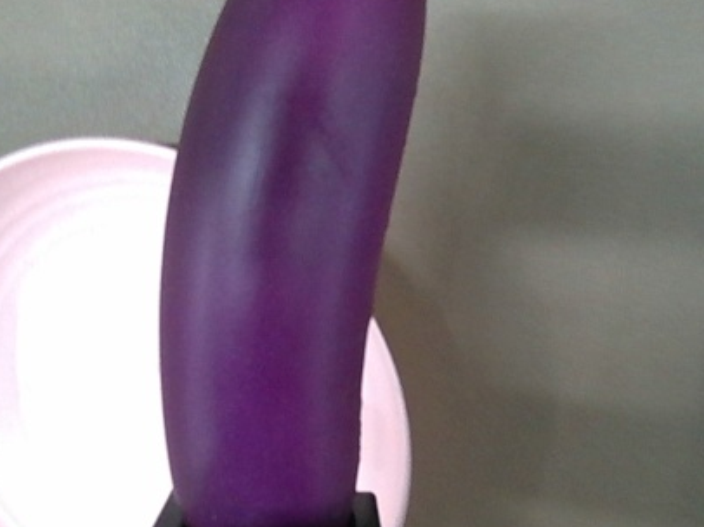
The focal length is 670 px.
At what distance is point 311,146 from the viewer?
0.363 ft

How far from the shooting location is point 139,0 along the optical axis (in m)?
0.220

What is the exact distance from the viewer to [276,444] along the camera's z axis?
123 millimetres

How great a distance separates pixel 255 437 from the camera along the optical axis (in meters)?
0.122

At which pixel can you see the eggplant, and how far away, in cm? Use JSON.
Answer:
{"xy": [283, 276], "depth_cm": 11.5}

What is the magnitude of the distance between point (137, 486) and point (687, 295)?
0.200m

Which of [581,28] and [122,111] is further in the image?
[122,111]

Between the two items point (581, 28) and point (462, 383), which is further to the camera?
point (462, 383)

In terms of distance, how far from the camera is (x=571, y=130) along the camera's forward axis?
20.2 cm

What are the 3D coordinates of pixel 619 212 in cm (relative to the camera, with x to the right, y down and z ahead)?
(7.9, -1.5, 20.4)

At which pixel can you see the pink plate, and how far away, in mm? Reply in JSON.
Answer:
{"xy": [14, 380], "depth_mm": 247}

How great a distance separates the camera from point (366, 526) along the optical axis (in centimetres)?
13.8

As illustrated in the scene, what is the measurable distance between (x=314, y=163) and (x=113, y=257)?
0.468ft

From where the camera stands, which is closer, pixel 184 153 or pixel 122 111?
pixel 184 153

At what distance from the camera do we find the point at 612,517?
221 mm

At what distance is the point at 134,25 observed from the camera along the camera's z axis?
8.71 inches

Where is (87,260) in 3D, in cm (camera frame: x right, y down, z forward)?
(-9.3, -0.1, 23.2)

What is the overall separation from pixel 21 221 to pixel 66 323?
0.131 feet
